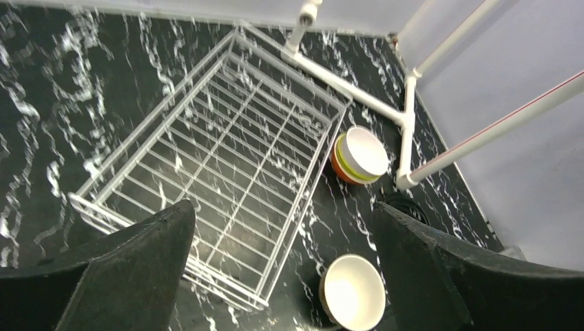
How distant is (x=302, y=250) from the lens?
0.541 meters

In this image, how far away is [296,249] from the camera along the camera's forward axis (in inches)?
21.19

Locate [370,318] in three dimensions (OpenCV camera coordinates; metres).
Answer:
(0.136, 0.245, 0.482)

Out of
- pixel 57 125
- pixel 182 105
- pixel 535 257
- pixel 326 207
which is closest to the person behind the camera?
pixel 57 125

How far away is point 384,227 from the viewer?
127 mm

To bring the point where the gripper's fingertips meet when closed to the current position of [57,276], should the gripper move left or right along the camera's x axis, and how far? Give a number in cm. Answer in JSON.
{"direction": "left", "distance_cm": 4.4}

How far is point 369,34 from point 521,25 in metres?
0.393

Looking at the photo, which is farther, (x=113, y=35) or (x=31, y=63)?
(x=113, y=35)

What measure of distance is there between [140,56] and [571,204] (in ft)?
3.228

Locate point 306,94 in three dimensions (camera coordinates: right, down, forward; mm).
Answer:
(47, -177, 716)

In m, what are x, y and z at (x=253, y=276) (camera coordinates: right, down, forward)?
(-0.055, 0.178, 0.488)

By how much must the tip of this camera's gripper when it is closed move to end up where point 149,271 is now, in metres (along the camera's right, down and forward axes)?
(-0.044, 0.017, -0.051)

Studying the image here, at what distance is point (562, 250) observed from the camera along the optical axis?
0.690m

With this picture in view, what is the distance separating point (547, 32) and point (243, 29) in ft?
2.285

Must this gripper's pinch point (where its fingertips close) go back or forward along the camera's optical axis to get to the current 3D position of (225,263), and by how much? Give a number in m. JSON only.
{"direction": "forward", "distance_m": 0.330}

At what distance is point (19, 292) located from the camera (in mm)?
51

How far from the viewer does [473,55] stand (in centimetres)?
80.5

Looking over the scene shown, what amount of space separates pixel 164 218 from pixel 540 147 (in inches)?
34.62

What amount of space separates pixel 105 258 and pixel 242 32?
0.738m

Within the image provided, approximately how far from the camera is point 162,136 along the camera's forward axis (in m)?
0.528

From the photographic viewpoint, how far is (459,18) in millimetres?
822

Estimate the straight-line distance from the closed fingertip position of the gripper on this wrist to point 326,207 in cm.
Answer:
46.5

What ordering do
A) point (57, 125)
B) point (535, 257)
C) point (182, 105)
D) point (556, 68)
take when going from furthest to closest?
point (535, 257) > point (556, 68) > point (182, 105) > point (57, 125)

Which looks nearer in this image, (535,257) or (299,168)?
(299,168)

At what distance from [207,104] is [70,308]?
0.565 metres

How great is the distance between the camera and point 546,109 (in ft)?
1.428

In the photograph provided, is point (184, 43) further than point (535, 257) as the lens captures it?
No
